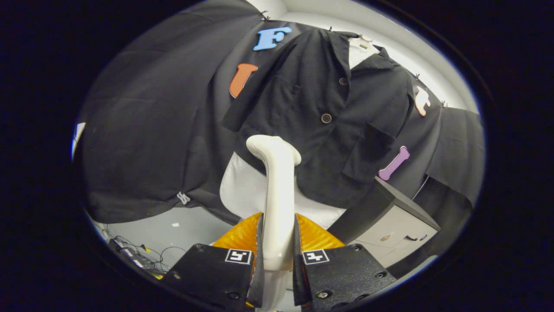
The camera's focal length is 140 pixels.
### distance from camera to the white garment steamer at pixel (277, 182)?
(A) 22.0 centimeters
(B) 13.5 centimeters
(B)

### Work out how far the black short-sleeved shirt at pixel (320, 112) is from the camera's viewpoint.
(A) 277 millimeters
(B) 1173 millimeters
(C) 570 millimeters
(A)

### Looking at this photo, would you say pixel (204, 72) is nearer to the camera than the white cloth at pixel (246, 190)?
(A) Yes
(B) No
(B)

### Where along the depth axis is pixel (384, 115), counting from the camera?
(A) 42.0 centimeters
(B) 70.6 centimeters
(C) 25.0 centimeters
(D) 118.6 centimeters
(C)

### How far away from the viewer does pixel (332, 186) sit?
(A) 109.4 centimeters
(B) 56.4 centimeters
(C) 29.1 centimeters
(C)

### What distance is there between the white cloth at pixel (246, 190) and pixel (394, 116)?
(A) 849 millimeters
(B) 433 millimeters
(B)

